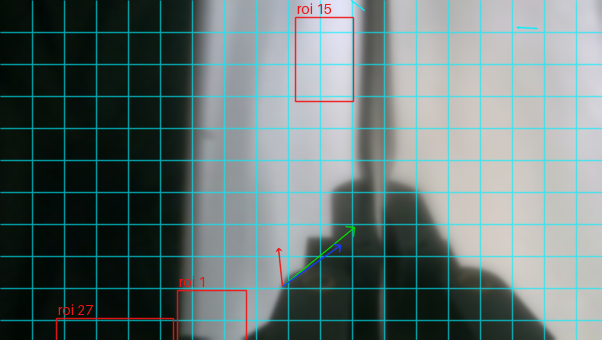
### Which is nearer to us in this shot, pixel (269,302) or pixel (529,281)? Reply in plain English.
Between pixel (269,302) and pixel (529,281), the one closer to the camera is pixel (269,302).

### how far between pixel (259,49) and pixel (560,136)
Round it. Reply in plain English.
Pixel (560,136) lies at a distance from pixel (259,49) of about 0.17 meters.

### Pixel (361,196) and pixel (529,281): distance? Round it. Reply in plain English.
distance from pixel (361,196) to pixel (529,281) is roughly 0.14 meters

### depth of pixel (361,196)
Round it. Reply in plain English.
Relative to the camera, pixel (361,196) sits at a depth of 0.09 meters.

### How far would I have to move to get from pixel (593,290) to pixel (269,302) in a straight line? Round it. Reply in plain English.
The Euclidean distance from pixel (593,290) to pixel (269,302) measures 0.17 meters.

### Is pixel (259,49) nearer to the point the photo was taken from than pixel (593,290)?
yes

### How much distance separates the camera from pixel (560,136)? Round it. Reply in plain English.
The distance from the camera to pixel (560,136) is 0.22 meters.

